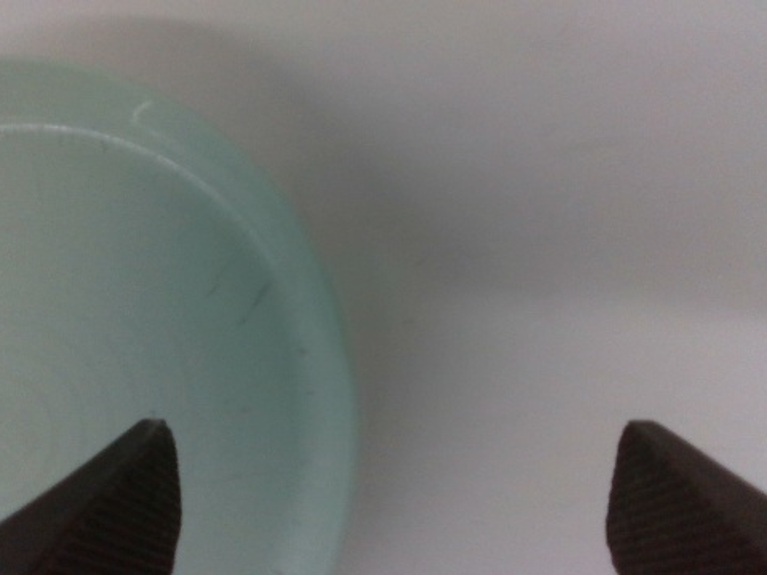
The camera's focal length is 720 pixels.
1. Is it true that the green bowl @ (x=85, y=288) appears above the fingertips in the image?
Yes.
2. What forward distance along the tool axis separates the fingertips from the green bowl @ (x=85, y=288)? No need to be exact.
The along-axis distance from the fingertips to the green bowl @ (x=85, y=288) works out to 8 cm.
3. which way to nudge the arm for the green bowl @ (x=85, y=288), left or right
Measured against the claw, the green bowl @ (x=85, y=288) lies left.
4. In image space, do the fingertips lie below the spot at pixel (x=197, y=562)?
No.
